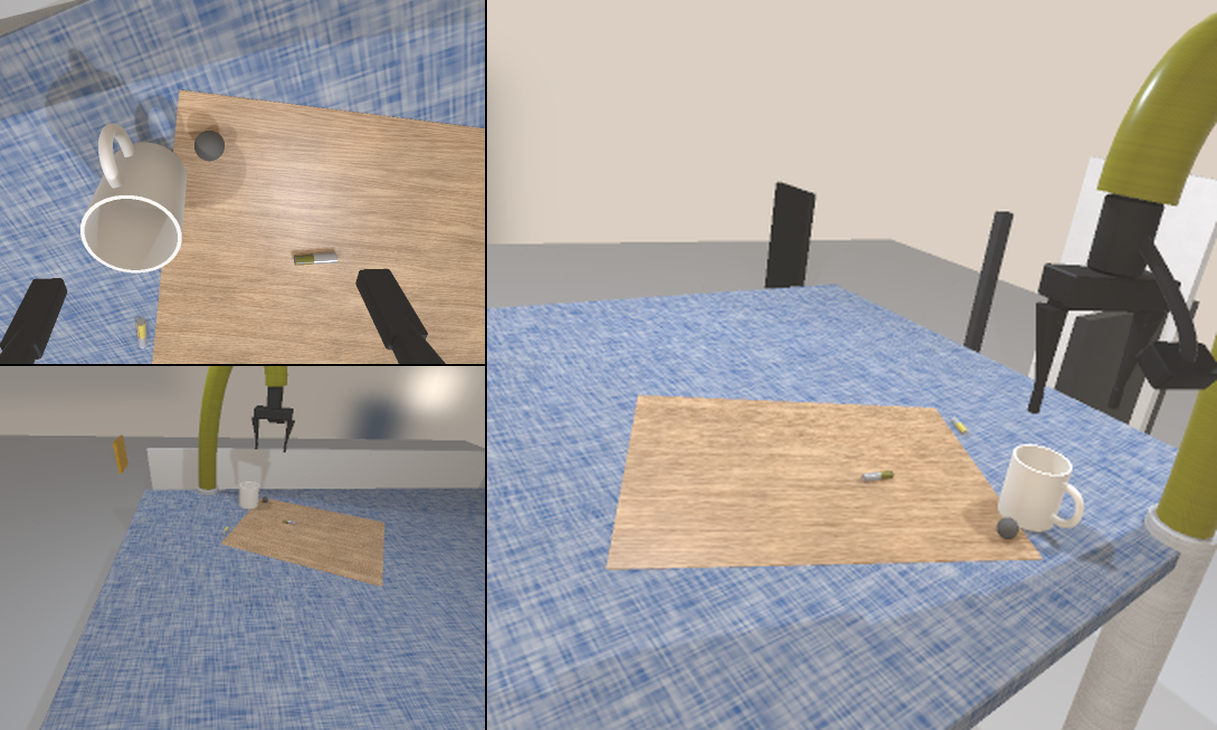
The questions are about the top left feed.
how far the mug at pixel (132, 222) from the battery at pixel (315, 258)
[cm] 19.5
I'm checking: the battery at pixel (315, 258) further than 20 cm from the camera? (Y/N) Y
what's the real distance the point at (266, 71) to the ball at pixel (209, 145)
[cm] 7.5
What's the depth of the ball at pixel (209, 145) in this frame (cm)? 28.1
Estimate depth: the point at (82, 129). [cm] 28.7
